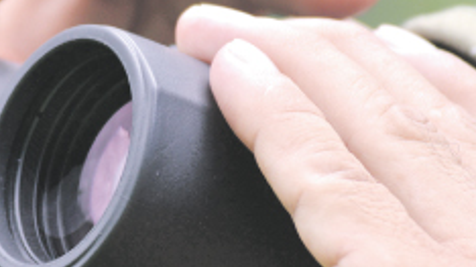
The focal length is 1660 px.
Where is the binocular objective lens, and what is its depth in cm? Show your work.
Pixel: (64, 147)
Endpoints: (35, 261), (92, 41)
Span in pixels = sqrt((92 - 35)**2 + (261 - 41)**2) = 227 px
Actual span ~ 4.3 cm
Depth = focal length * actual span / span in pixels = 1660 * 4.3 / 227 = 31.4 cm
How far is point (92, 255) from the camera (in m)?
0.27
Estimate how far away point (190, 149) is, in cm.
27.9
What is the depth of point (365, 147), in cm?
28.6
